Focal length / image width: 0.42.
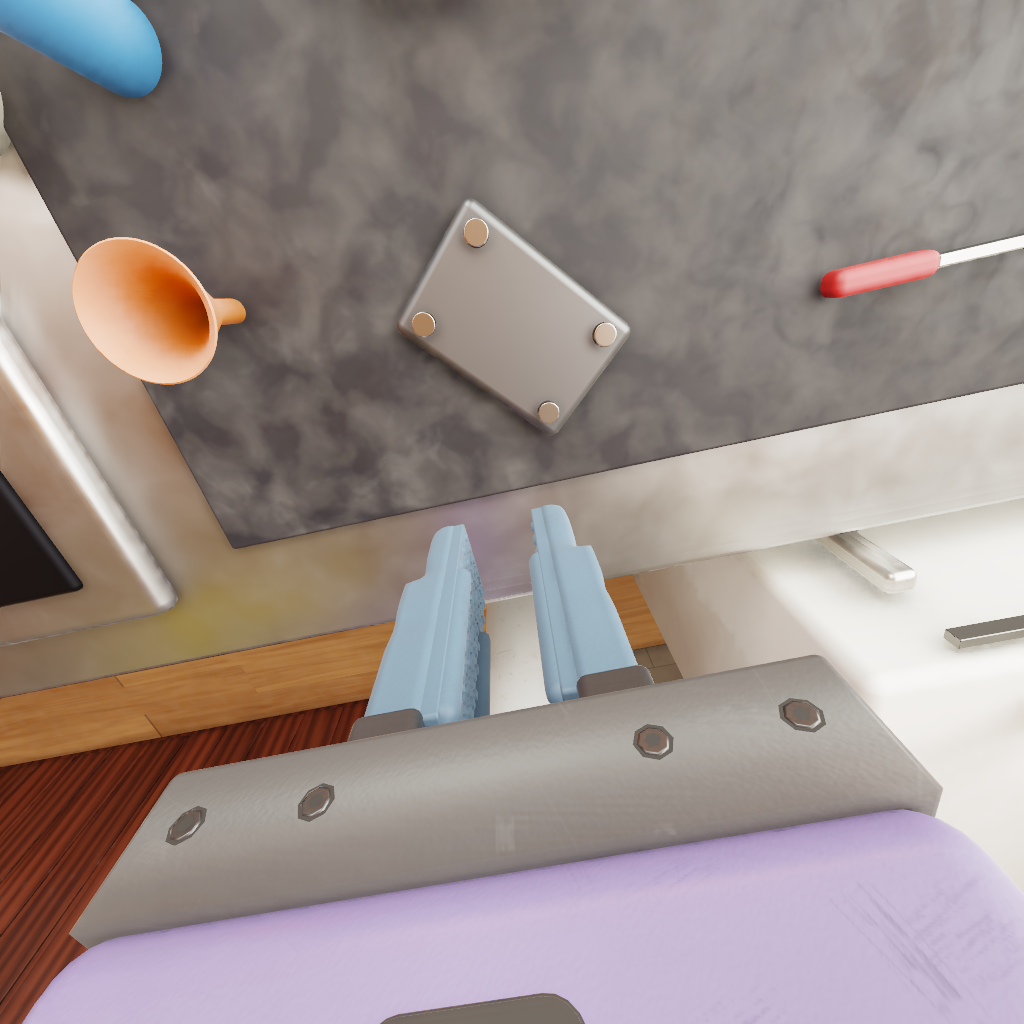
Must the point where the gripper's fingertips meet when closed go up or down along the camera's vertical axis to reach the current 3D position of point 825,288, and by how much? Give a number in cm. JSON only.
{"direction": "up", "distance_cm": 19.0}

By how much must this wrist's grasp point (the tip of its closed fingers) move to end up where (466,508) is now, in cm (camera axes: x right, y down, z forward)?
(-4.3, -1.7, 29.7)

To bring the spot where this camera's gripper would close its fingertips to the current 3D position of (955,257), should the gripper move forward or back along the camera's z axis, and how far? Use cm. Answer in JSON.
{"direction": "forward", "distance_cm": 19.7}

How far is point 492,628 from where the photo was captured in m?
0.79

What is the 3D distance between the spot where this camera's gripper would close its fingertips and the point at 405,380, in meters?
0.28

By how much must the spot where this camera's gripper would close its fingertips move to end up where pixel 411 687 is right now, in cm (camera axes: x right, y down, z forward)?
(-1.7, 1.9, -6.7)

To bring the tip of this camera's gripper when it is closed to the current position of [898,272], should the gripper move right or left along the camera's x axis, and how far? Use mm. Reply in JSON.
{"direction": "right", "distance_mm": 294}

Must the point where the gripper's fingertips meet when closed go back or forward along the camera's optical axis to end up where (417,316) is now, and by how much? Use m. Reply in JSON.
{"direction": "forward", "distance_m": 0.195}

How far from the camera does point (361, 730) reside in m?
0.08

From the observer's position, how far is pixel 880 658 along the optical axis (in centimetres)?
39.8

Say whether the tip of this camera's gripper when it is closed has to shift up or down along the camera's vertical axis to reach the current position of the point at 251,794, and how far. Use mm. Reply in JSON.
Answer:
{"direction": "down", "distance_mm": 25}

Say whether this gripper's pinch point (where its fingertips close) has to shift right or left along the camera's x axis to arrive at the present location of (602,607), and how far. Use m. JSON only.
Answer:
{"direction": "right", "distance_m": 0.020}

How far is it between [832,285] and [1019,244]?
13.9 cm

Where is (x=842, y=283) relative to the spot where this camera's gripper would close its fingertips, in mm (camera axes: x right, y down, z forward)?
(254, -188, 198)

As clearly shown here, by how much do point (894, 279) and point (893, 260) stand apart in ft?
0.04

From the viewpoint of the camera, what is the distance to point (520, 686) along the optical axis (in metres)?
0.65

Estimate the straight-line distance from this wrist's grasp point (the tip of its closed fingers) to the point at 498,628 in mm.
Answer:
649

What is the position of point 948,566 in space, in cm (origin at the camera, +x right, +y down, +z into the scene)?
(45.5, 5.7, 47.9)

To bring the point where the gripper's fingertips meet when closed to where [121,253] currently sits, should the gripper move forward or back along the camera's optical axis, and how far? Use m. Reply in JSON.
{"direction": "forward", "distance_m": 0.110}
